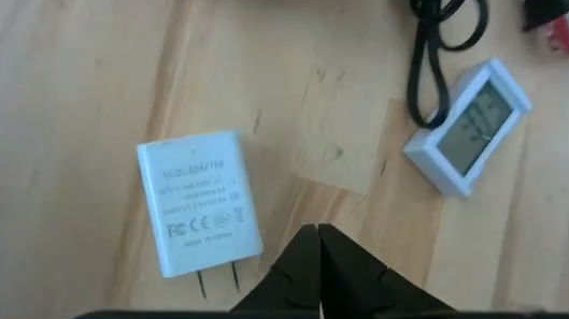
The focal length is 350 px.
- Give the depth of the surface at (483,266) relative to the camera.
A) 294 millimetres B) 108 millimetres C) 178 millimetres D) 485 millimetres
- C
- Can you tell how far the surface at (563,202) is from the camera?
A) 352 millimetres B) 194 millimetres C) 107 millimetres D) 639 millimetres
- B
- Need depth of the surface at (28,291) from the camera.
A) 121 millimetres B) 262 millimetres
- A
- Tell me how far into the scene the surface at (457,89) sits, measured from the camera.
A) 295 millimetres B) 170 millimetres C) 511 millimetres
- B
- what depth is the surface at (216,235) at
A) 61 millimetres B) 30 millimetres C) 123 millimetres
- C
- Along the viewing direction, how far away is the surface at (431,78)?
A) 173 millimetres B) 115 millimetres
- A
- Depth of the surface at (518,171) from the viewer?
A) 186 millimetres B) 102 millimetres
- A
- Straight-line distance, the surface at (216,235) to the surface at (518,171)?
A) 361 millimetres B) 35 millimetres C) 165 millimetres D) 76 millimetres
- C
